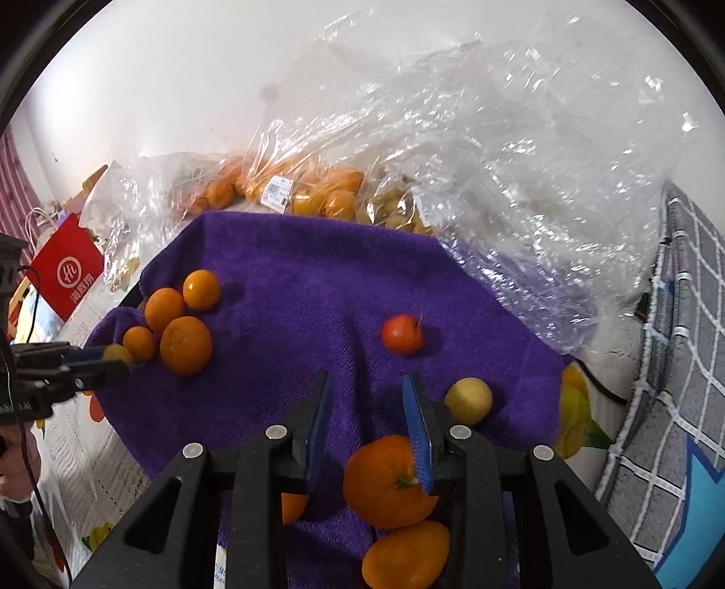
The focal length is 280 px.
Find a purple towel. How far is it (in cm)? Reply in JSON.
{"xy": [311, 291], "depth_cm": 20.4}
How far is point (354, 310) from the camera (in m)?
0.19
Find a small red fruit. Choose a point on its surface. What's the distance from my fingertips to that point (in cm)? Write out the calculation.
Where the fingertips would meet: at (370, 385), depth ≈ 12.9 cm
Small red fruit: at (401, 332), depth ≈ 15.5 cm
Ahead = object depth - fingertip depth = 15.5 - 12.9 = 2.6 cm
Right of the fingertips ≈ 1.8 cm
Down from the fingertips ≈ -2.3 cm
Straight-line distance = √(ahead² + right² + down²) = √(2.6² + 1.8² + (-2.3)²) = 3.9 cm
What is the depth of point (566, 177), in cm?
12.7
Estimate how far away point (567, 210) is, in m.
0.13
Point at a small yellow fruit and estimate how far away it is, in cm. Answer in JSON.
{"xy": [469, 399], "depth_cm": 12.1}
